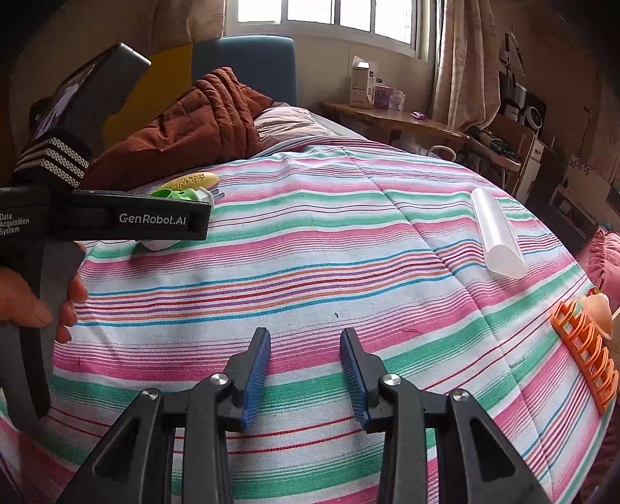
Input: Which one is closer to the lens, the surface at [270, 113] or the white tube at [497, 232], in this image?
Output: white tube at [497, 232]
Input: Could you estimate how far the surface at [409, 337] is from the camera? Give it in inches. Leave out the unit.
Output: 5.1
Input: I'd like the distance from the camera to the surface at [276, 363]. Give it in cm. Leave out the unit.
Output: 11.8
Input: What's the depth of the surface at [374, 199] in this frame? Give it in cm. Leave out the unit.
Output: 24.6
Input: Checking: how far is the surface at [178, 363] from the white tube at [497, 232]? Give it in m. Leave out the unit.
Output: 0.280
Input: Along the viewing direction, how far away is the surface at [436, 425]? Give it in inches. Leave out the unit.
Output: 2.4
